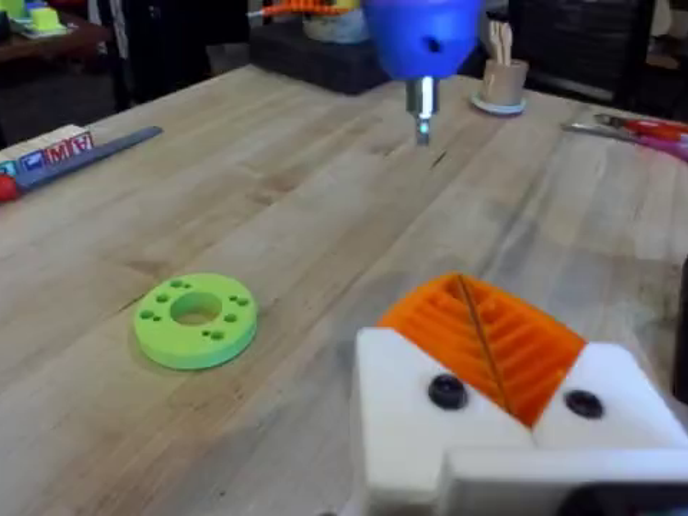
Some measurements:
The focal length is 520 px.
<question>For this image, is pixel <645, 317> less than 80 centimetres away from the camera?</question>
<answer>yes</answer>
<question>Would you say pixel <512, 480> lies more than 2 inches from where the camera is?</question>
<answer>yes</answer>
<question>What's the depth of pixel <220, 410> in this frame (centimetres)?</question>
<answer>I'd estimate 33.8 centimetres.</answer>
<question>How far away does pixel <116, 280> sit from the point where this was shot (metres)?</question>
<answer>0.436 metres.</answer>
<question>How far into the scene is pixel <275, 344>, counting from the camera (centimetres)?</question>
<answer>The depth is 38.8 centimetres.</answer>
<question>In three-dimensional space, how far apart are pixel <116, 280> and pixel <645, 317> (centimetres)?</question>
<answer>approx 44.3 centimetres</answer>
